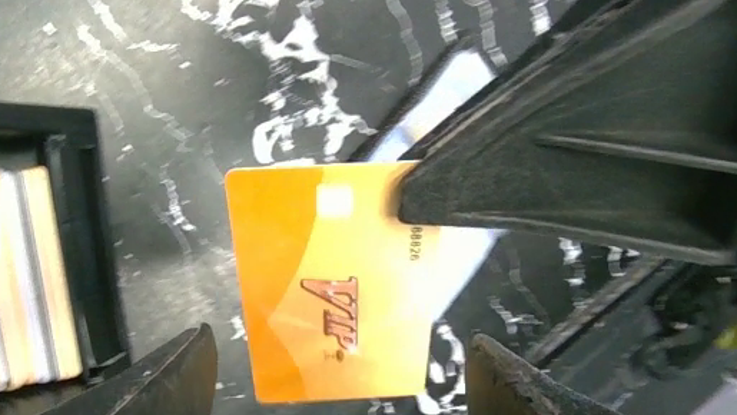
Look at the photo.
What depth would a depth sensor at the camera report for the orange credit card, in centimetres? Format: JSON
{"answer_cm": 16.8}
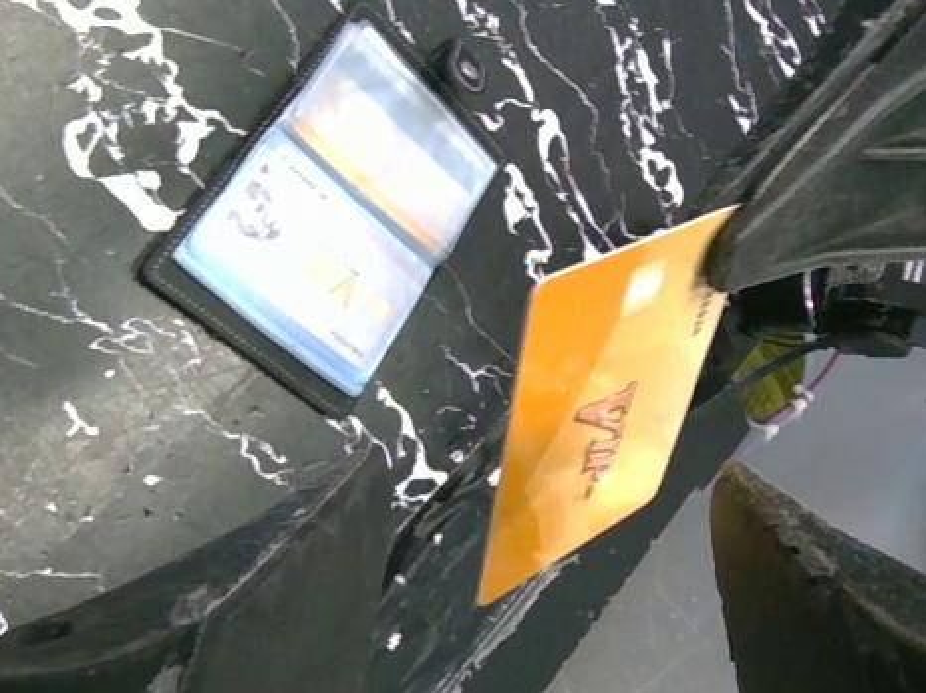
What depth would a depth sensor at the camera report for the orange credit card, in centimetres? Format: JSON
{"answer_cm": 14.8}
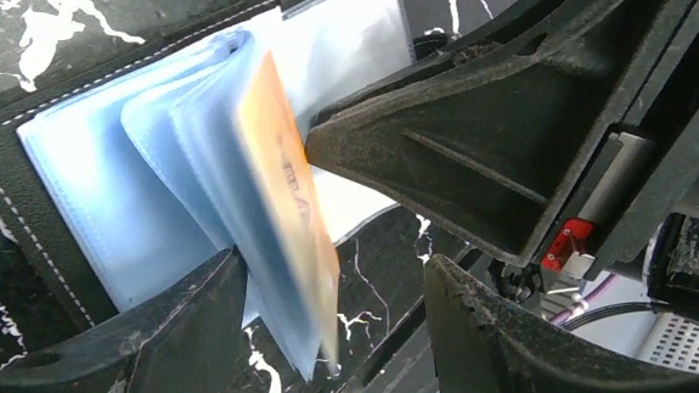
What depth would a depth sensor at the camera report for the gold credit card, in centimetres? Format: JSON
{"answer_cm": 14.1}
